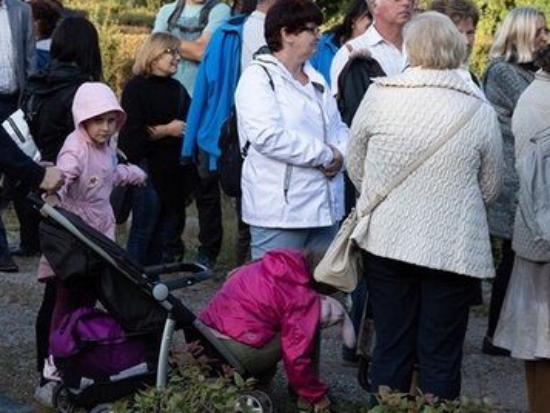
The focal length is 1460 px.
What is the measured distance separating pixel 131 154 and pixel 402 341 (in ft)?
12.3

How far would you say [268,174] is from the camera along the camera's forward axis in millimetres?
6878

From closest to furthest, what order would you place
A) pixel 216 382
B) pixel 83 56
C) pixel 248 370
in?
pixel 216 382
pixel 248 370
pixel 83 56

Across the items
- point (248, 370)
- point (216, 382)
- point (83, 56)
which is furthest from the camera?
point (83, 56)

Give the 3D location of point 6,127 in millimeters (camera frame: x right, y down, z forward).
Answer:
(-1235, -365, 6695)

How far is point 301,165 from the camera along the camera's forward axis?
682 cm

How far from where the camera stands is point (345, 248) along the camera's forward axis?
6213mm

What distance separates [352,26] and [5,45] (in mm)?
2853

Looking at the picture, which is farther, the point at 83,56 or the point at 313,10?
the point at 83,56

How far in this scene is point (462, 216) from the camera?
19.3 ft

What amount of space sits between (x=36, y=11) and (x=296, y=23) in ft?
13.0

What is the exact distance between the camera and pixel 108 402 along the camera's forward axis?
6384 mm

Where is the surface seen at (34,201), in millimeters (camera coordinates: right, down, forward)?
(-1048, -23, 6355)

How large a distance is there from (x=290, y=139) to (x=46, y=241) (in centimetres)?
121

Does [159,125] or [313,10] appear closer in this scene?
[313,10]

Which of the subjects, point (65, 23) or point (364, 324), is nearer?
point (364, 324)

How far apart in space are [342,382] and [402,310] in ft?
5.41

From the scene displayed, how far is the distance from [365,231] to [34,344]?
2.82 m

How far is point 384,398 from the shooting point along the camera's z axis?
517 cm

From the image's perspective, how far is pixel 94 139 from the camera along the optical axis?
7.14m

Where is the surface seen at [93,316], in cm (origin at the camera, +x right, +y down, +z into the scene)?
(-81, 49, 650)

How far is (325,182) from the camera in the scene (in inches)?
274

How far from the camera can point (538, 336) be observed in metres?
6.40
